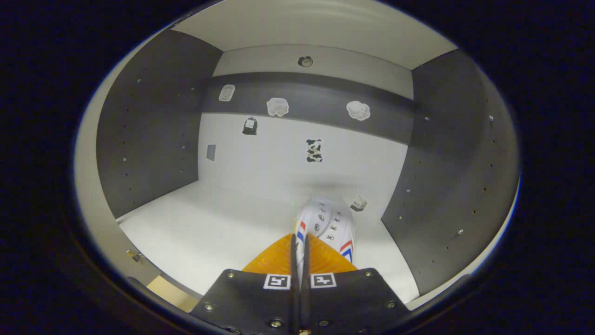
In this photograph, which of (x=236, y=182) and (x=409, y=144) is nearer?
(x=409, y=144)

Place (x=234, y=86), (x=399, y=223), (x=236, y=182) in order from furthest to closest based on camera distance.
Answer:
(x=236, y=182) → (x=234, y=86) → (x=399, y=223)

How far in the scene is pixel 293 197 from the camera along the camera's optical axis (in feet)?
1.034

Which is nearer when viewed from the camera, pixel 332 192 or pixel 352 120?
pixel 352 120

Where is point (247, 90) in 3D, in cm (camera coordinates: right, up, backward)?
(-10.5, 18.8, -25.1)

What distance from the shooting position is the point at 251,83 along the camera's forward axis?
245mm

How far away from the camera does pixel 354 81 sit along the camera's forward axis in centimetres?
21.9

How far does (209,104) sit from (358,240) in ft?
1.520

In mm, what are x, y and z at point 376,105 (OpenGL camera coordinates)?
(148, 141, -230)

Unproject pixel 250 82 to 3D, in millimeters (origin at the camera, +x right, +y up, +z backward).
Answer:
(-101, 210, -244)

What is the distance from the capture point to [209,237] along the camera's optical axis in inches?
7.66

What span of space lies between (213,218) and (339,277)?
0.270m

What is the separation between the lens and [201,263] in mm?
134

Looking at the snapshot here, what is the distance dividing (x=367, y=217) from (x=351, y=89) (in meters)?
0.315

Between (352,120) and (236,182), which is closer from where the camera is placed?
(352,120)

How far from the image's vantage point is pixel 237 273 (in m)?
0.063

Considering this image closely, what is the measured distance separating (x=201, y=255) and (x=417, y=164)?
387 millimetres

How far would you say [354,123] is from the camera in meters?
0.249

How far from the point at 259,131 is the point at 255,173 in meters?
0.101

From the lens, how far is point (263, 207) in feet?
1.015

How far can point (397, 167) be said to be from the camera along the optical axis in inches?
10.22

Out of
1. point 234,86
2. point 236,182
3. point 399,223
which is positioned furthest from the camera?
point 236,182

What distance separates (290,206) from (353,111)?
0.840 feet
